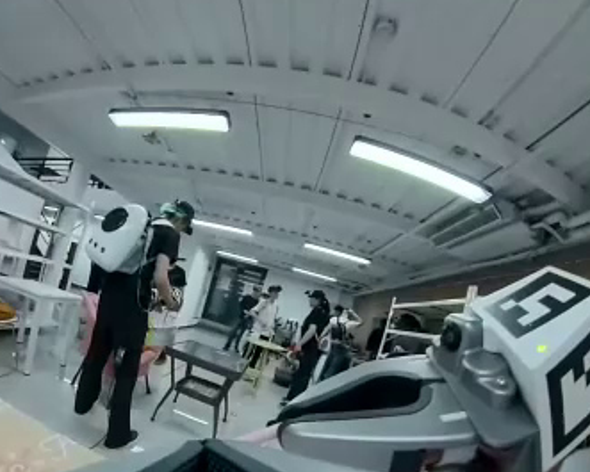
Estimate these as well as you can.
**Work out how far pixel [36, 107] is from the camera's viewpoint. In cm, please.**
234.0 centimeters

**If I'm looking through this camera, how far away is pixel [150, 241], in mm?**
1424 millimeters

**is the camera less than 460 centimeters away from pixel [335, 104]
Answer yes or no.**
Yes

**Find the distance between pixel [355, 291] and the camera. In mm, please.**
5785 millimeters

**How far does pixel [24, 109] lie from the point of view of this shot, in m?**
2.209 meters

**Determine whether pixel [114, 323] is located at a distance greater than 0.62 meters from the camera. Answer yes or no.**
Yes

